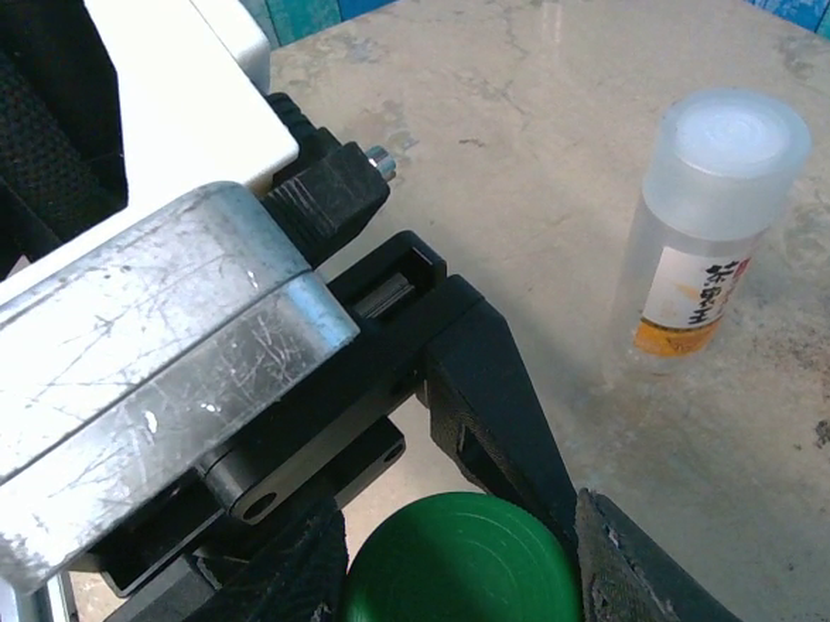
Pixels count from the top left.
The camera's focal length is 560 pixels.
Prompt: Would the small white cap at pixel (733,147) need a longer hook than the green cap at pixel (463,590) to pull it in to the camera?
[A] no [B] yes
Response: B

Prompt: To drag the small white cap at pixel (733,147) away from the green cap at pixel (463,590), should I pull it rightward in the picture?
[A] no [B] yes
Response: B

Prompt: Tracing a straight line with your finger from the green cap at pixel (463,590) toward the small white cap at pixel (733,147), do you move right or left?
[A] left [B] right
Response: B

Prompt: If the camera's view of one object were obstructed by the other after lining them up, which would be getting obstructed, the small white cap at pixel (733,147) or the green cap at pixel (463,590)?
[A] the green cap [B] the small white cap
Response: B

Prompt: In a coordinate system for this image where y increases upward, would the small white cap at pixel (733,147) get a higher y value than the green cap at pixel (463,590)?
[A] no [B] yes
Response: B

